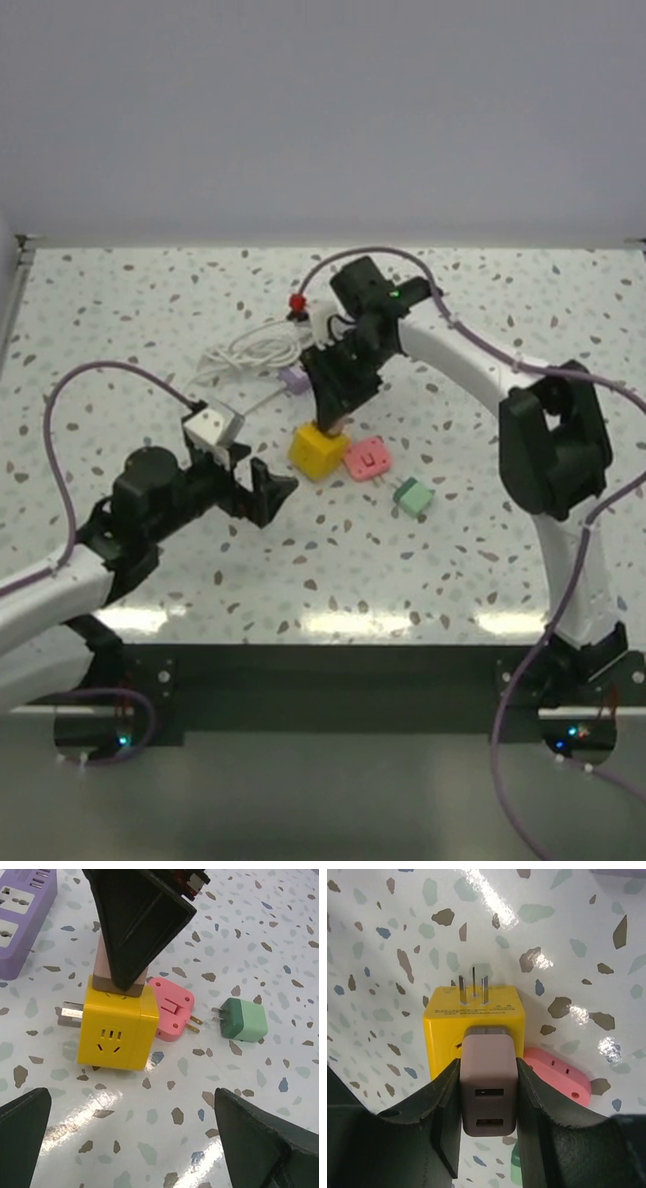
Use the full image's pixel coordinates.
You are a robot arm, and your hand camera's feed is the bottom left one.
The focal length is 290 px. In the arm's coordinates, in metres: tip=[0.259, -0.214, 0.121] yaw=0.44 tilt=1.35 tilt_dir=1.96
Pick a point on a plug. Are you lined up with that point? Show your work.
Plug: at (101, 976)
Spot straight below the gripper: (108, 1137)
Offset right in the image ~ -0.020 m
Offset up in the image ~ 0.102 m
Image right, in the arm's axes = (cos(yaw), sin(yaw)) = (cos(0.44), sin(0.44)) = (0.905, 0.426)
Image up, in the arm's axes = (-sin(yaw), cos(yaw)) = (-0.426, 0.905)
Move = offset right * image right + offset up * image up = -0.020 * (0.905, 0.426) + 0.102 * (-0.426, 0.905) = (-0.062, 0.084) m
Goal = tip + move = (0.259, -0.214) + (-0.062, 0.084) = (0.197, -0.130) m
Distance to move = sqrt((-0.062)**2 + 0.084**2) = 0.104 m
Lined up (within 0.02 m)? 0.104 >= 0.02, so no
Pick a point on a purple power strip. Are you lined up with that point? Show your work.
Purple power strip: at (10, 924)
Spot straight below the gripper: (108, 1137)
Offset right in the image ~ -0.113 m
Offset up in the image ~ 0.191 m
Image right, in the arm's axes = (cos(yaw), sin(yaw)) = (cos(0.44), sin(0.44)) = (0.905, 0.426)
Image up, in the arm's axes = (-sin(yaw), cos(yaw)) = (-0.426, 0.905)
Move = offset right * image right + offset up * image up = -0.113 * (0.905, 0.426) + 0.191 * (-0.426, 0.905) = (-0.184, 0.125) m
Goal = tip + move = (0.259, -0.214) + (-0.184, 0.125) = (0.075, -0.089) m
Distance to move = sqrt((-0.184)**2 + 0.125**2) = 0.222 m
Lined up (within 0.02 m)? 0.222 >= 0.02, so no
